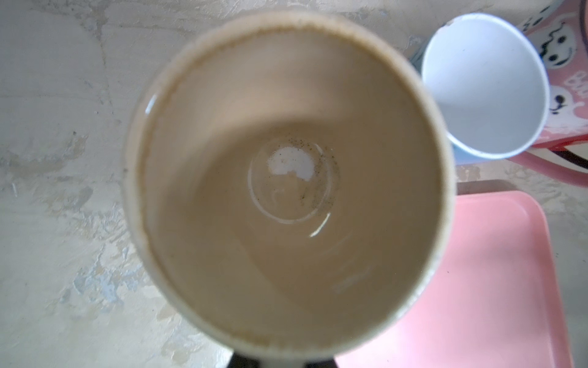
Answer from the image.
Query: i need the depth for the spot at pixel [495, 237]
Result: approximately 8.7 inches
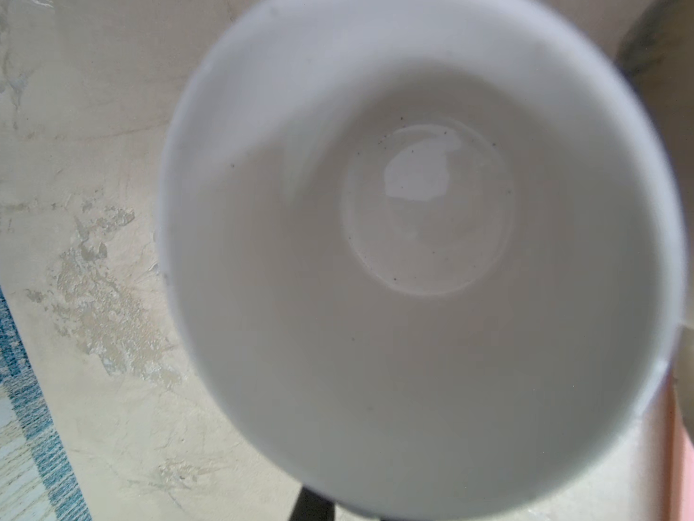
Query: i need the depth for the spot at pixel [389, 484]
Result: approximately 2.5 inches
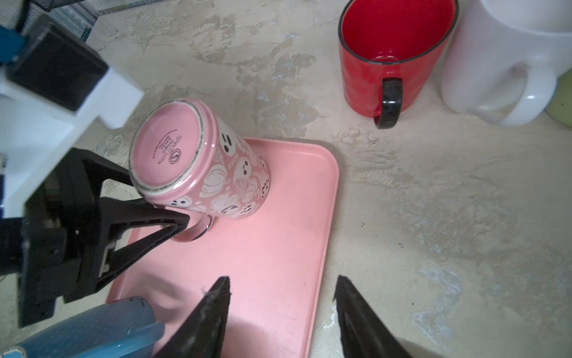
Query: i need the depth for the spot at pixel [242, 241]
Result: approximately 9.5 inches
